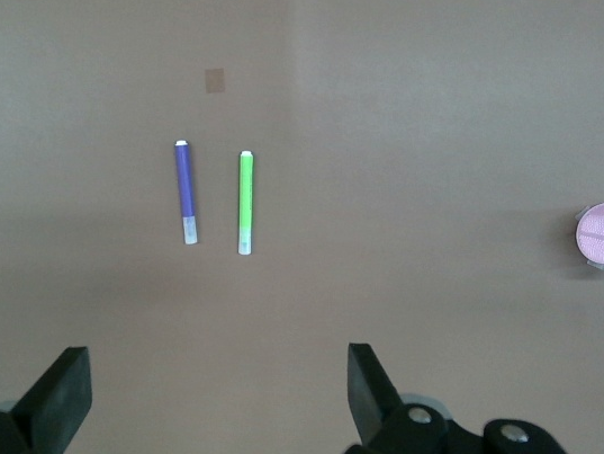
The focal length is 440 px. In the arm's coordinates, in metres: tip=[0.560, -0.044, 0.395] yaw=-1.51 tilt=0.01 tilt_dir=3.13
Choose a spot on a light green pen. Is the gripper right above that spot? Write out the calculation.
Light green pen: at (246, 156)
Going straight down, the gripper lands at: (241, 206)
Gap right in the picture ≈ 0.008 m
Gap up in the picture ≈ 0.064 m
Picture right, in the arm's axes = (cos(yaw), sin(yaw)) = (cos(-1.51), sin(-1.51)) = (0.061, -0.998)
Picture up, in the arm's axes = (-sin(yaw), cos(yaw)) = (0.998, 0.061)
Move = gap right * picture right + gap up * picture up = 0.008 * (0.061, -0.998) + 0.064 * (0.998, 0.061) = (0.064, -0.004) m
Goal = tip + move = (0.560, -0.044) + (0.064, -0.004) = (0.624, -0.048) m
Distance to move = sqrt(0.064^2 + (-0.004)^2) = 0.064 m
Lined up (within 0.02 m)? 0.064 >= 0.02, so no
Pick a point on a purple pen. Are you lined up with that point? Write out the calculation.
Purple pen: at (181, 147)
Going straight down, the gripper lands at: (241, 206)
Gap right in the picture ≈ -0.073 m
Gap up in the picture ≈ 0.077 m
Picture right, in the arm's axes = (cos(yaw), sin(yaw)) = (cos(-1.51), sin(-1.51)) = (0.061, -0.998)
Picture up, in the arm's axes = (-sin(yaw), cos(yaw)) = (0.998, 0.061)
Move = gap right * picture right + gap up * picture up = -0.073 * (0.061, -0.998) + 0.077 * (0.998, 0.061) = (0.072, 0.078) m
Goal = tip + move = (0.560, -0.044) + (0.072, 0.078) = (0.632, 0.034) m
Distance to move = sqrt(0.072^2 + 0.078^2) = 0.106 m
Lined up (within 0.02 m)? 0.106 >= 0.02, so no
